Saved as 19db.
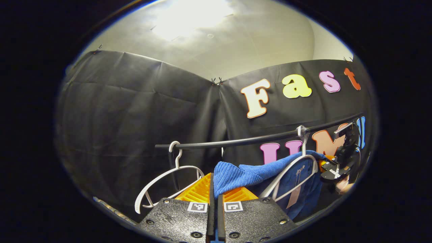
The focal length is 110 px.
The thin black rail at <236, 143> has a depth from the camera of 24.0cm.
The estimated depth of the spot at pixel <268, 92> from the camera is 75.3cm.
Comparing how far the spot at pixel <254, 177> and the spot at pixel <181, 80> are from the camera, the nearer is the spot at pixel <254, 177>.
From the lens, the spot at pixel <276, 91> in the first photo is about 70.8cm away.
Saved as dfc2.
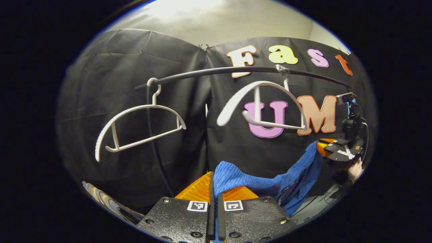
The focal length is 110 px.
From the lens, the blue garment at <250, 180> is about 10.7cm away.
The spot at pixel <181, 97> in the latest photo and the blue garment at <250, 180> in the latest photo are 69.4cm apart.
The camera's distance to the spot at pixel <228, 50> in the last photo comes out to 80.5cm.
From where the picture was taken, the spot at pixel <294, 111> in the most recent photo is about 55.8cm away.
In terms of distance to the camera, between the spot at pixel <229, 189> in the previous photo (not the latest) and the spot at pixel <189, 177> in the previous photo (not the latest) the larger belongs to the spot at pixel <189, 177> in the previous photo (not the latest).
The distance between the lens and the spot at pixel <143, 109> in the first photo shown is 45.5cm.
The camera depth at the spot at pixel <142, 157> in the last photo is 43.2cm.
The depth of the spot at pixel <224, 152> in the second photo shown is 89.1cm.
